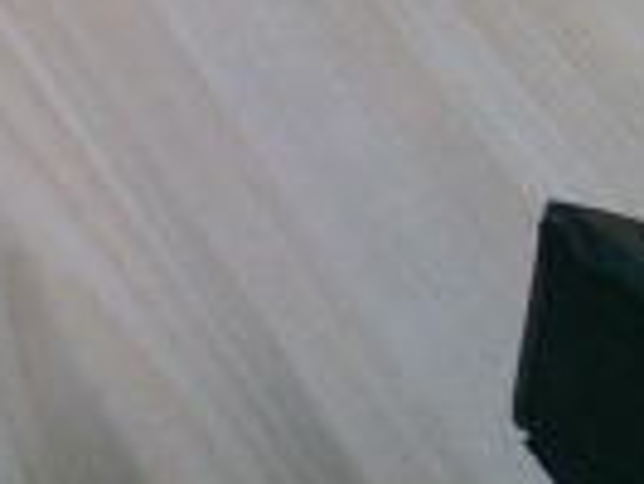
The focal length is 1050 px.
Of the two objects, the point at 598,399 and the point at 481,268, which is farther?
the point at 481,268

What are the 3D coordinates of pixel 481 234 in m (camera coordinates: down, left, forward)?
(-0.001, -0.021, 0.156)

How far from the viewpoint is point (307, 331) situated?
0.147 metres

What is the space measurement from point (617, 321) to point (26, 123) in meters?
0.096

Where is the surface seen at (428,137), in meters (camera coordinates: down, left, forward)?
(-0.015, -0.015, 0.162)

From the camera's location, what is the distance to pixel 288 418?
14.2 cm

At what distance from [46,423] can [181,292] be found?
0.026 m

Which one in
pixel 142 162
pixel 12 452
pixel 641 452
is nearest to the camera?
pixel 641 452

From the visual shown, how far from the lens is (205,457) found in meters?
0.138

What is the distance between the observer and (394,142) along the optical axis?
16.1 cm

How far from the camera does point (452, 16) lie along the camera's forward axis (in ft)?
0.565

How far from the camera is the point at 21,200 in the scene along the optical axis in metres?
0.150

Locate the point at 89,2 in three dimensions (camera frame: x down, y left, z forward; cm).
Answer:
(-3.9, 3.7, 16.7)

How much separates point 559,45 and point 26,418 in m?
0.098

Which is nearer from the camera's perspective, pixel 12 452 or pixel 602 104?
pixel 12 452

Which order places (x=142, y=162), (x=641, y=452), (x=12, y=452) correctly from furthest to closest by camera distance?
(x=142, y=162), (x=12, y=452), (x=641, y=452)

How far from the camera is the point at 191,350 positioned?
14.4 centimetres

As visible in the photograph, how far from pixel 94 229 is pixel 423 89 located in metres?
0.054

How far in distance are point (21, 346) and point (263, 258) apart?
3.6 cm

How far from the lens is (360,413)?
14.3cm

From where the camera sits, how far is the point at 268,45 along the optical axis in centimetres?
16.7
